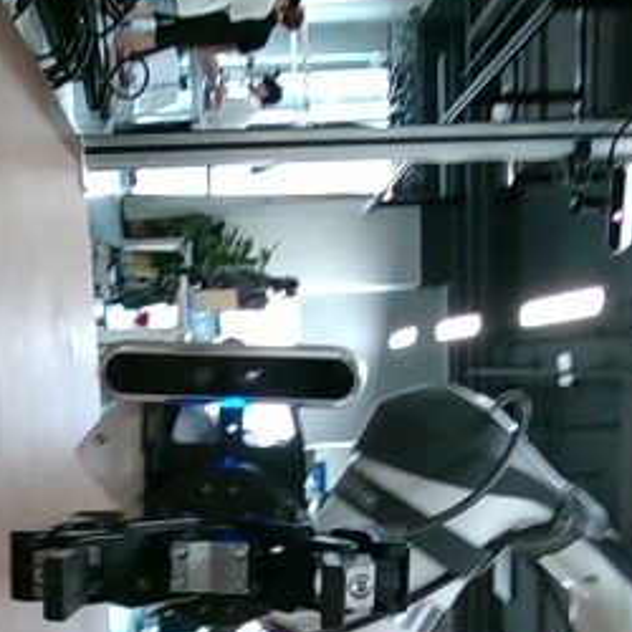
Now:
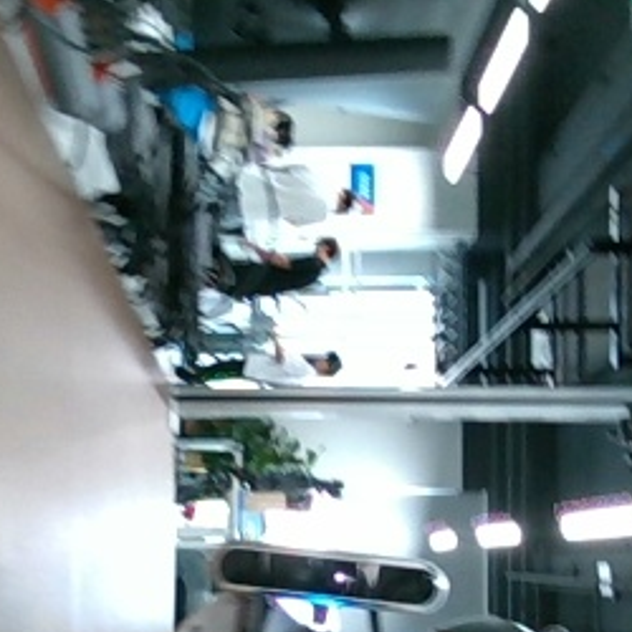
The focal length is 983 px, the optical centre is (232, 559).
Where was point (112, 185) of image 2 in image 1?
out of view
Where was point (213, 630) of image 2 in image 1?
moved
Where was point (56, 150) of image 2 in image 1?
out of view
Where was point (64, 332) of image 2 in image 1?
out of view
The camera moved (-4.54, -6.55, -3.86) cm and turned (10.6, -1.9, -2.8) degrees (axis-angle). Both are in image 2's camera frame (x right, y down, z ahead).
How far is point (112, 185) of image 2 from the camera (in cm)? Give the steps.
Same point in image 1: out of view, so can't triangulate
Estimated depth ≈ 79.2 cm
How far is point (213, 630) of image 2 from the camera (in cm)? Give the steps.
Same point in image 1: it moved, so can't triangulate
Estimated depth ≈ 46.9 cm
